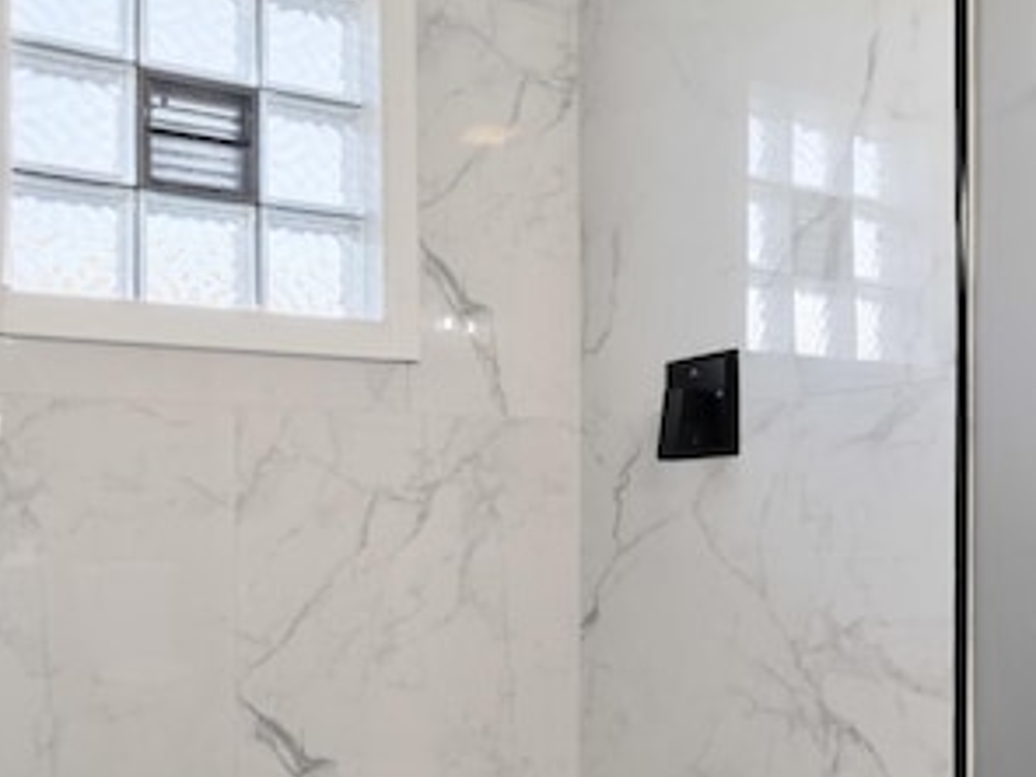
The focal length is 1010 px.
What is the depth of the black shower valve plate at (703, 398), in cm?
167.6
